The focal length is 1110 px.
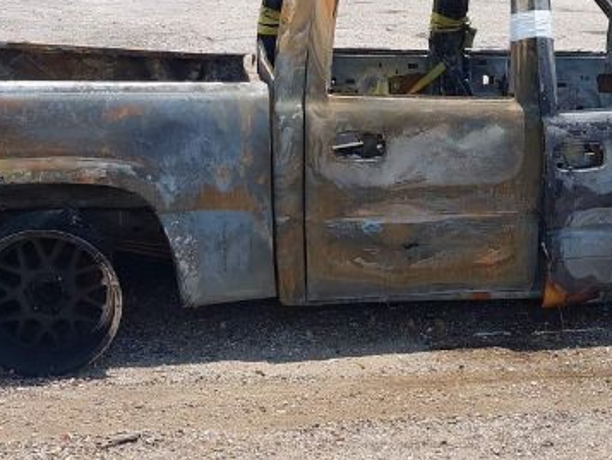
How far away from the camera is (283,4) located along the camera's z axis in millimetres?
4925

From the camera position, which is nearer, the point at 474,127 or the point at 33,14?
the point at 474,127

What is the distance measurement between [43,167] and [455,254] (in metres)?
1.78

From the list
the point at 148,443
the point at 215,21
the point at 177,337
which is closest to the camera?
the point at 148,443

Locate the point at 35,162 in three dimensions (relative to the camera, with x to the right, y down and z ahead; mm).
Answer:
(-1105, -286, 4689)

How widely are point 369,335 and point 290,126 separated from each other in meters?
1.13

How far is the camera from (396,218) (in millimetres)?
4797

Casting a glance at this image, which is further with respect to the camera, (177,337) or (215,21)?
(215,21)

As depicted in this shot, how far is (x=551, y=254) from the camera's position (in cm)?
485

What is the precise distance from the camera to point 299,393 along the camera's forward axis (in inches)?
185

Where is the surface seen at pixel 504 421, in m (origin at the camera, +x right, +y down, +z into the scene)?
(0.79, 0.75, 4.40)

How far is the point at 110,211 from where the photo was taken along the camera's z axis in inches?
202

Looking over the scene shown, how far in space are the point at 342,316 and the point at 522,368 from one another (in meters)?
0.98

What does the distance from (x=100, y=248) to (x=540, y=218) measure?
6.30ft

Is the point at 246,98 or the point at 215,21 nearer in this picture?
the point at 246,98

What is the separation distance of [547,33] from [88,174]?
2066 mm

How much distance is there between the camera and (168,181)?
477 cm

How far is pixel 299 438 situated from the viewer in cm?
434

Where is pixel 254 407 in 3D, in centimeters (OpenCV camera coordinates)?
(-20, 71, 460)

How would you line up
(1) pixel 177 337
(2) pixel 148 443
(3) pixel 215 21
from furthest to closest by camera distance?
(3) pixel 215 21
(1) pixel 177 337
(2) pixel 148 443

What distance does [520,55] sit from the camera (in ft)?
15.9

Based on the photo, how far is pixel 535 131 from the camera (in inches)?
188

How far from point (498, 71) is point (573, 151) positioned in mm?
1429
